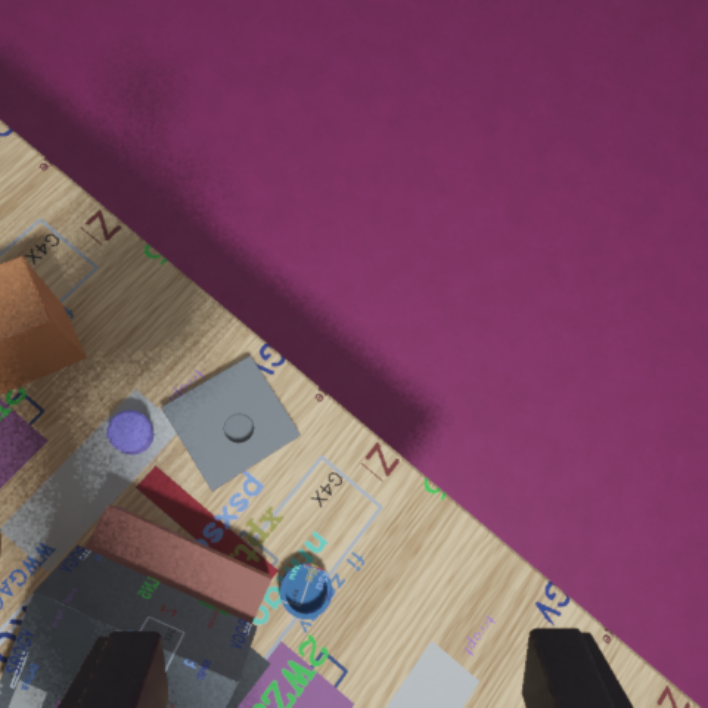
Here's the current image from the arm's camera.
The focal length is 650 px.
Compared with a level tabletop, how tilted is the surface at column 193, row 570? roughly 0 degrees
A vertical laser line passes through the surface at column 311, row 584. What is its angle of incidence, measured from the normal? roughly 0 degrees
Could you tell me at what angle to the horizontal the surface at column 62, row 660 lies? roughly 32 degrees
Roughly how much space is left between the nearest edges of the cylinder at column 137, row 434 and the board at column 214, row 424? roughly 1.0cm
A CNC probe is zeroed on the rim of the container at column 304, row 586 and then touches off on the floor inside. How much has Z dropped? roughly 1.0cm
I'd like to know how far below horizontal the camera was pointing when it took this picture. roughly 73 degrees
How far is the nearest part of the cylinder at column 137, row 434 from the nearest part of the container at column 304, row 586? roughly 11.1cm
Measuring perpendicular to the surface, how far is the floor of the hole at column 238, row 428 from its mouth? roughly 0.7cm
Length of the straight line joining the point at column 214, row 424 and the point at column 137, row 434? roughly 4.4cm
